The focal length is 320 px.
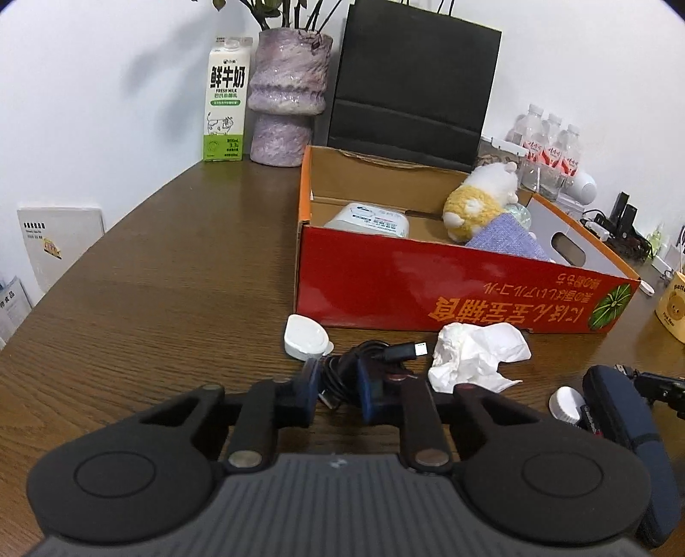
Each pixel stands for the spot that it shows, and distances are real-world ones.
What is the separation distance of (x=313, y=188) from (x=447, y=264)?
0.241m

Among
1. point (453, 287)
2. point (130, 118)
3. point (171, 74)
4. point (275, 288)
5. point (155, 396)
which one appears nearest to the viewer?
point (155, 396)

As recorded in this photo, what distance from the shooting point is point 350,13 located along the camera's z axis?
1.206 ft

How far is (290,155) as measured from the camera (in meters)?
0.501

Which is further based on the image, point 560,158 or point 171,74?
point 560,158

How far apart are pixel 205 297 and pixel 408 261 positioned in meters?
0.141

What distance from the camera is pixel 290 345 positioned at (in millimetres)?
172

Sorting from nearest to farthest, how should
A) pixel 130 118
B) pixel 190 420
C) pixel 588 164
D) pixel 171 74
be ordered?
1. pixel 190 420
2. pixel 171 74
3. pixel 130 118
4. pixel 588 164

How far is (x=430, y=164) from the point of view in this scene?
0.505 m

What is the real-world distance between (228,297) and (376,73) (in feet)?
1.388

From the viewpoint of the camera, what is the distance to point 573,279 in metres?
0.194

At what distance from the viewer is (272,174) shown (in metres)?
0.470

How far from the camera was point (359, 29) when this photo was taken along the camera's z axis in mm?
381

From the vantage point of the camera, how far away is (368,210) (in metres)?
0.272

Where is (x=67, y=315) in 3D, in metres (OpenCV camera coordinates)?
(-0.199, 0.021, 0.170)

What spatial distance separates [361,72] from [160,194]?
0.351 m

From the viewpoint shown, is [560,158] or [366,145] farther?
[560,158]

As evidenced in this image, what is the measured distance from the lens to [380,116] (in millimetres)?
463

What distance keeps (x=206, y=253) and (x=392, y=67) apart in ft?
1.333

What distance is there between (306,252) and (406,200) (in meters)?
0.261

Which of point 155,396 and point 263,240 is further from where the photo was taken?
point 263,240

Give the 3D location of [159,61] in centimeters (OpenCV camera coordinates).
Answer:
(-37.7, -47.1, 46.3)

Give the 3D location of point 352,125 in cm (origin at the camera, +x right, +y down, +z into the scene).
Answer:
(2.0, -26.1, 47.1)
